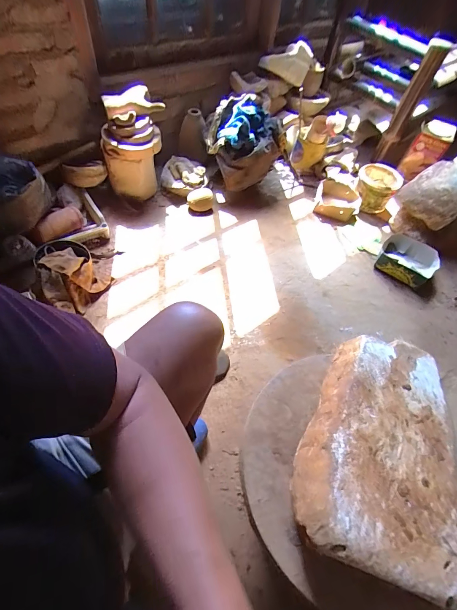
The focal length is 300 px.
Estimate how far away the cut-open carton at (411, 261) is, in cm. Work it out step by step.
Edge pixels: (382, 246), (434, 274)
Real size: about 22.9 cm
Size in the image = sqrt((434 - 382)^2 + (274 - 246)^2) = 59 px
Depth = focal length * real size / size in the image = 300 * 22.9 / 59 = 116.4 cm
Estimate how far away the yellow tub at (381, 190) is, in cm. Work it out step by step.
Edge pixels: (377, 163), (377, 214)
Real size: about 23.2 cm
Size in the image = 214 - 163 = 51 px
Depth = focal length * real size / size in the image = 300 * 23.2 / 51 = 136.5 cm
